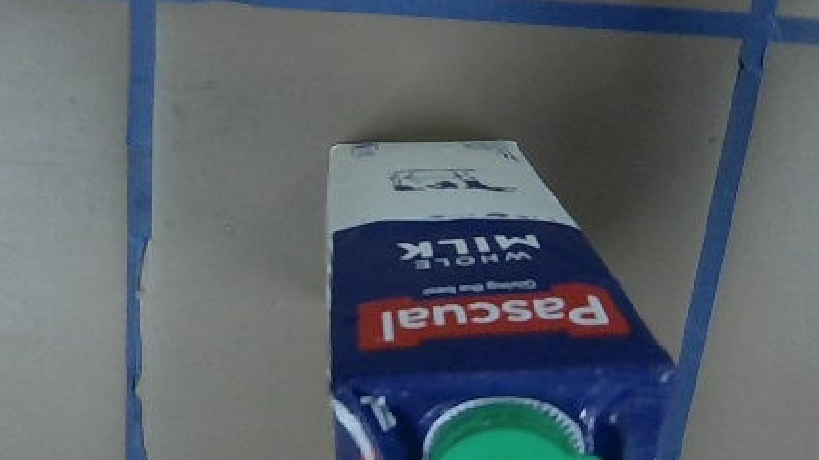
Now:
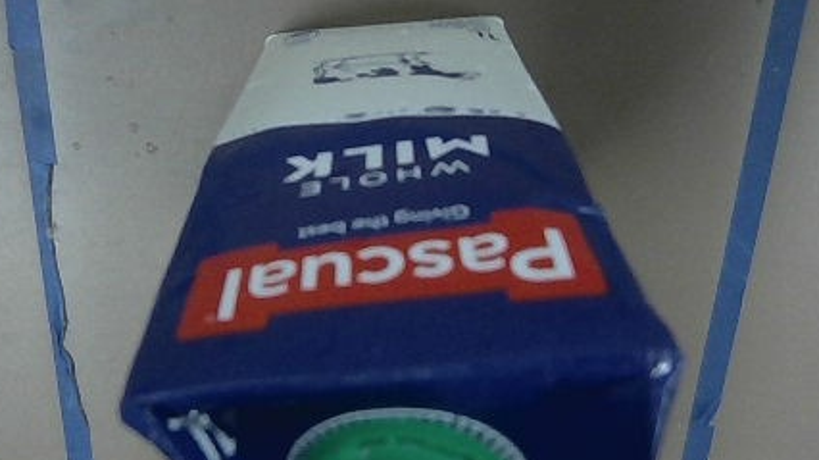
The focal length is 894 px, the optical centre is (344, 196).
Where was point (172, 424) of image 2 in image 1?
[362, 401]
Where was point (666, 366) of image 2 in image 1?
[667, 377]
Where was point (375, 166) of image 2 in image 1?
[464, 252]
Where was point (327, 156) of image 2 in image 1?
[427, 244]
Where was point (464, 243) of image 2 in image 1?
[536, 302]
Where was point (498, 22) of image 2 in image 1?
[514, 145]
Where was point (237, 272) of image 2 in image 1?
[388, 313]
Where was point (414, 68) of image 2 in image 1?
[467, 182]
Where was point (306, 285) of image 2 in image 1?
[438, 322]
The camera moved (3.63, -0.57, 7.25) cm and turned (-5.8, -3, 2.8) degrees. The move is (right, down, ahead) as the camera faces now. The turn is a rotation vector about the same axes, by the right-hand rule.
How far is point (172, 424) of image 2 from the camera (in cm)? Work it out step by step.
Same point in image 1: (362, 401)
Lens distortion: small
Without the rotation = (362, 401) rotated by (5.8, 3, -2.8) degrees = (416, 306)
Shift in x = 416 − 172 = 244 px
Pixels from centre = 416 − 344 = 72 px
Depth = (focal length × move right − pixels from centre × move ahead) / shift = (894 × 3.63 − 72 × 7.25) / 244 = (3245.22 − 522) / 244 = 2723.22 / 244 = 11.2 cm
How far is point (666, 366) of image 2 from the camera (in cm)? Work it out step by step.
Same point in image 1: (667, 377)
Lens distortion: small
Without the rotation = (667, 377) rotated by (5.8, 3, -2.8) degrees = (722, 270)
Shift in y = 270 − 366 = -96 px
Pixels from centre = 270 − 196 = 74 px
Depth = (focal length × move down − pixels from centre × move ahead) / shift = (894 × (-0.57) − 74 × 7.25) / (-96) = (-509.58 − 536.5) / (-96) = -1046.08 / (-96) = 10.9 cm
